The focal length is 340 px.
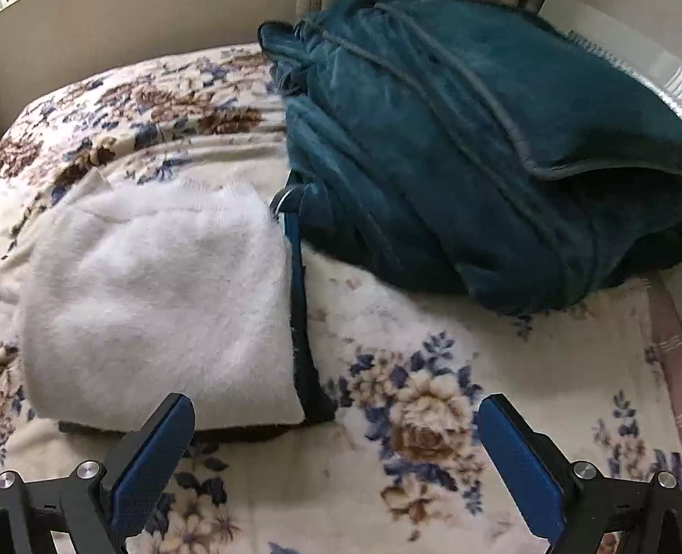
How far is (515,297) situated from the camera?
0.897ft

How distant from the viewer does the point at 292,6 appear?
900mm

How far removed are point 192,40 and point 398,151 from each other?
1.122m

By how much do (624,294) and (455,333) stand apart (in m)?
0.329

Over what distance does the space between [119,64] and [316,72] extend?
1.055 metres

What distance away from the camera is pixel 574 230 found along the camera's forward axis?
0.772 feet

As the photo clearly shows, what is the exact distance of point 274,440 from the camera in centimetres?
23.8

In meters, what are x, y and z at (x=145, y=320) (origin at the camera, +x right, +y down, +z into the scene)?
(-0.134, 0.028, 0.206)

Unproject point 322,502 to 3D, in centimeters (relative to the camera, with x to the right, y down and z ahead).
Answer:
(-1.3, 16.7, 21.3)

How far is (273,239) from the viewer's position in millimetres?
266

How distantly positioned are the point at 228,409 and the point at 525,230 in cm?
26.3

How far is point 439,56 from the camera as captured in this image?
13.17 inches

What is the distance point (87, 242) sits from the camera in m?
0.226

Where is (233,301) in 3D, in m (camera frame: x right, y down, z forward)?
(-0.074, 0.016, 0.228)

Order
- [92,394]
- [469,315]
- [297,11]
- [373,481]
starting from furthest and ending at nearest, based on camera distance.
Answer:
1. [297,11]
2. [469,315]
3. [373,481]
4. [92,394]

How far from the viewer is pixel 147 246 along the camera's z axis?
0.231m

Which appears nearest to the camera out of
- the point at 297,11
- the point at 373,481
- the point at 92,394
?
the point at 92,394

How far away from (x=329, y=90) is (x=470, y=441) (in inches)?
17.82

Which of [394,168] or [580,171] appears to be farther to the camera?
[394,168]

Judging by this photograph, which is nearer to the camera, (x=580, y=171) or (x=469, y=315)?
(x=580, y=171)

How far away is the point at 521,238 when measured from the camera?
0.838 feet

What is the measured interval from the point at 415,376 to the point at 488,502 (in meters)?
0.132

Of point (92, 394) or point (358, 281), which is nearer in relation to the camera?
point (92, 394)
